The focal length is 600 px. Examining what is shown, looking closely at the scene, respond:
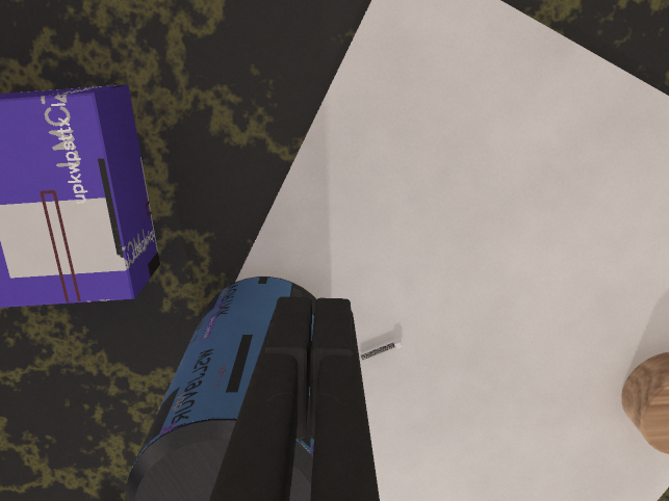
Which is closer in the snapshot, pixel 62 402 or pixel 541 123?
pixel 541 123

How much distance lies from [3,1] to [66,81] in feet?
0.13

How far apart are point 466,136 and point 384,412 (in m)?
0.15

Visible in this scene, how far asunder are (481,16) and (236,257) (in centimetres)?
15.4

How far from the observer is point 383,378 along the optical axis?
12.25 inches

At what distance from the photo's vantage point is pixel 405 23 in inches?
9.96

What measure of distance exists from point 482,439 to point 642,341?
3.80 inches

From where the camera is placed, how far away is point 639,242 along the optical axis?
0.29 meters

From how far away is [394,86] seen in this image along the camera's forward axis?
0.859 ft

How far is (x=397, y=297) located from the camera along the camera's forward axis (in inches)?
11.64

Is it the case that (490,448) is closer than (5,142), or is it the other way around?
(5,142)

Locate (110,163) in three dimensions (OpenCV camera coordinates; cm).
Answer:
(-8.8, -3.4, 23.7)

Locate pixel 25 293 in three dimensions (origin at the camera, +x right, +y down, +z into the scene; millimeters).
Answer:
(-130, 18, 251)

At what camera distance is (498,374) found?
31.1 cm

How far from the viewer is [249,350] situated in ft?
0.72

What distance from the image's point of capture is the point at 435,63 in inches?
10.18

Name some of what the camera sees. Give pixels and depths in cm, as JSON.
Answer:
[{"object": "can", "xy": [211, 413], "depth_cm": 18.3}, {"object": "box", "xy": [51, 199], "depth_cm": 23.8}, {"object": "bolt", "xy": [382, 349], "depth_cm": 30.1}]

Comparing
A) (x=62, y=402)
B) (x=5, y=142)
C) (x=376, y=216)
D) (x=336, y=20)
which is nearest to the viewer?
(x=5, y=142)
